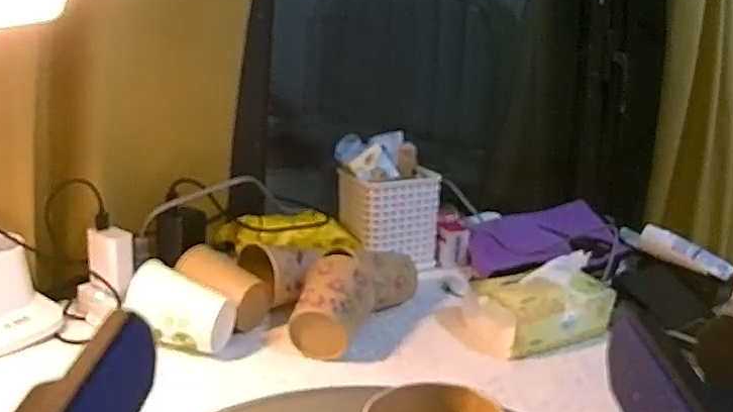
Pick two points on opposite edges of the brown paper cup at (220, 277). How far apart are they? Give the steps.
True size ≈ 9.6 cm
Edges: (191, 248), (262, 318)
Size in pixels = √((262 - 191)² + (318 - 248)²) = 100 px
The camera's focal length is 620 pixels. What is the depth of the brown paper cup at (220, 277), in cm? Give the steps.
Depth = focal length × true size / size in pixels = 620 × 9.6 / 100 = 59.5 cm
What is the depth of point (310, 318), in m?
0.501
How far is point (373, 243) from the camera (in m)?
0.700
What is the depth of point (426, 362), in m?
0.518
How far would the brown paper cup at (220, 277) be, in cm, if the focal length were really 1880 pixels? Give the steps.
Depth = focal length × true size / size in pixels = 1880 × 9.6 / 100 = 180.5 cm
